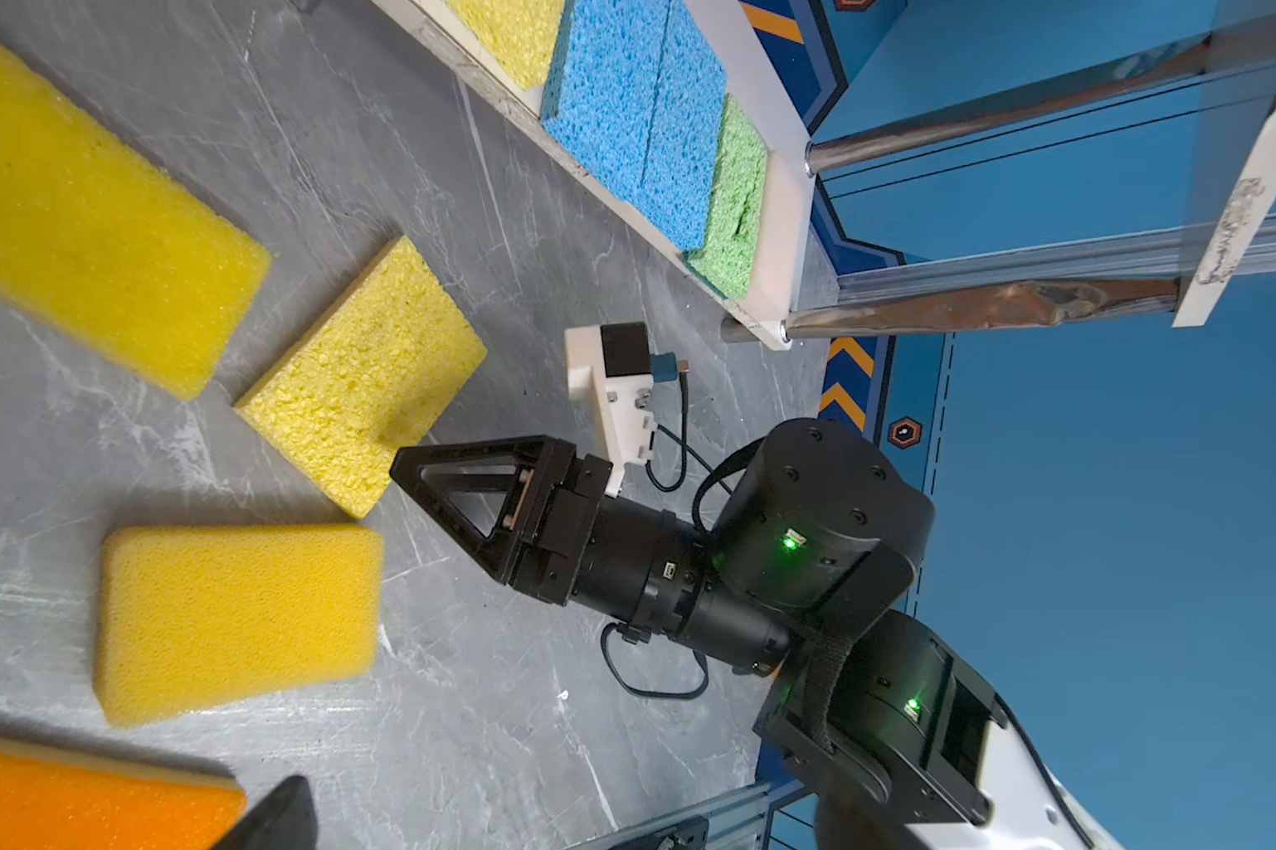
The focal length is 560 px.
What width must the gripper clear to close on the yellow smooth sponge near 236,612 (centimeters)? Somewhere near 7.1 centimeters.
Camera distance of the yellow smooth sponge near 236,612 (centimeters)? Somewhere near 24.1 centimeters.
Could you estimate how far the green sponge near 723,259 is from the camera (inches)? 16.2 inches, roughly.
